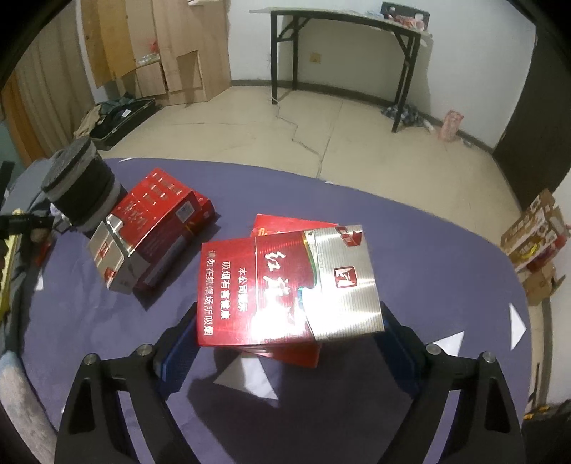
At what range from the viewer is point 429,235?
0.188m

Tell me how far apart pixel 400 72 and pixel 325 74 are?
59.3cm

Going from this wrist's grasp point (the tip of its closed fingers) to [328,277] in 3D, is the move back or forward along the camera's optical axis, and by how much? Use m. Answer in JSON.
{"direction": "back", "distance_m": 0.027}

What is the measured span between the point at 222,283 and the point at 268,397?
90 millimetres

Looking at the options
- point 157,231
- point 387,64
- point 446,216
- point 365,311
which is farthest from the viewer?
point 387,64

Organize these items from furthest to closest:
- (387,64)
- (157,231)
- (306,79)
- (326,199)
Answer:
(306,79), (387,64), (326,199), (157,231)

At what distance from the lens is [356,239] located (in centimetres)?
10.9

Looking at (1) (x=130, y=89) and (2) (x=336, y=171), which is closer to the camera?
(2) (x=336, y=171)

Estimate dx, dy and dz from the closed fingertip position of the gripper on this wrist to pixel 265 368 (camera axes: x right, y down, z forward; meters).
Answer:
(-0.017, 0.050, 0.009)

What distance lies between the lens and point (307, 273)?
0.344 feet

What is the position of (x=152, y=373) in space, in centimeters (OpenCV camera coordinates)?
(-5.0, 4.8, 6.1)

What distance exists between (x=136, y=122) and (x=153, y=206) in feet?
6.150

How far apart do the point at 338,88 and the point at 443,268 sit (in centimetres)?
181.1

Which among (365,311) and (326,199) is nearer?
(365,311)

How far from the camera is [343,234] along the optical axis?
4.40 inches

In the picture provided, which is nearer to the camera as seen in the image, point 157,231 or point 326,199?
point 157,231

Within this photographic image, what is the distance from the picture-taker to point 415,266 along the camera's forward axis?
0.171 m

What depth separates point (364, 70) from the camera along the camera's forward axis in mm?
1248

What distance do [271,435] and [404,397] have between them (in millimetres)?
99

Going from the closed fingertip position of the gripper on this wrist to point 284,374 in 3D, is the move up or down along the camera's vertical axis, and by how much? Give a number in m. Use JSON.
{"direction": "down", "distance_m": 0.054}

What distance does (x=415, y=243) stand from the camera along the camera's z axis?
183 millimetres

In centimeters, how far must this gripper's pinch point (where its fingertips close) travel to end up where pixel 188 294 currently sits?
9.1

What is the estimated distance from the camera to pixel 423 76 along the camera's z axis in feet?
3.540

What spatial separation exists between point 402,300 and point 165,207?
194mm

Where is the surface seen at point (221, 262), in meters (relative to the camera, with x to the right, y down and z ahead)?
(-0.035, 0.010, 0.112)

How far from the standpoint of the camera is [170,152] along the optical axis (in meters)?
1.096

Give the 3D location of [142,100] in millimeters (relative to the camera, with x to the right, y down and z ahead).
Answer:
(-1257, -1217, 1329)
